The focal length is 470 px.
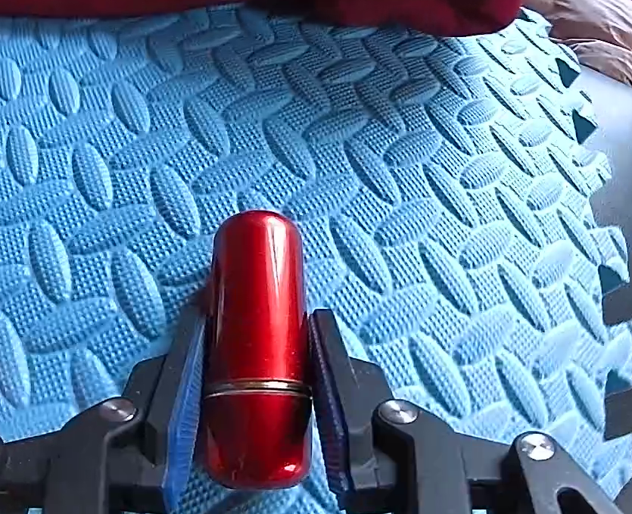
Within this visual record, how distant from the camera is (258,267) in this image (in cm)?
11.6

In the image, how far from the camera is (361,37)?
8.22 inches

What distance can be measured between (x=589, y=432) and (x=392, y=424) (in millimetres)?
108

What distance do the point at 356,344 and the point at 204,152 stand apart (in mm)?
85

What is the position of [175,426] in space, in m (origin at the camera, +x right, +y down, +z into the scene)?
(-0.025, 0.032, 0.080)

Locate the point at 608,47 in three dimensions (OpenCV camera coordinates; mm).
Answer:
(250, -161, 302)

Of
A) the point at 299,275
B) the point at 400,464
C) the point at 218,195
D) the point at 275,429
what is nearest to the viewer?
the point at 400,464

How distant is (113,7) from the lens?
0.179 m

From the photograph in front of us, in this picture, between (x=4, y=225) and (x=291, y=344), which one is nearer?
(x=291, y=344)

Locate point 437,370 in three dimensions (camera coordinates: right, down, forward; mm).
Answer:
(38, 36, 140)

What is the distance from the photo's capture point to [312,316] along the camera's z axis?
12.0 centimetres

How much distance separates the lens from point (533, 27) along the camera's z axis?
251mm

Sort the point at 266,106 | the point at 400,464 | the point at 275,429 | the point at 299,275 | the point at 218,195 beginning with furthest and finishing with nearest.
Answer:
1. the point at 266,106
2. the point at 218,195
3. the point at 299,275
4. the point at 275,429
5. the point at 400,464

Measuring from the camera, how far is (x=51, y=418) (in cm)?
11.1

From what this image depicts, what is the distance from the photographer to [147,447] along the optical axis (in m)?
0.073

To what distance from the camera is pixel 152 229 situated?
0.143 meters

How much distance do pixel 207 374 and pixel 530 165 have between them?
0.528 feet

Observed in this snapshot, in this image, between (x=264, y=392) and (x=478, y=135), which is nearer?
(x=264, y=392)

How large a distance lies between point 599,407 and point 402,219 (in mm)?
106

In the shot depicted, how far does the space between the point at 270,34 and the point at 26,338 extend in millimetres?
166

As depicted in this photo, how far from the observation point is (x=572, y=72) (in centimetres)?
23.9

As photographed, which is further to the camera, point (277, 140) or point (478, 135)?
point (478, 135)

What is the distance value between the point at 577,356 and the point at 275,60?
17.3cm
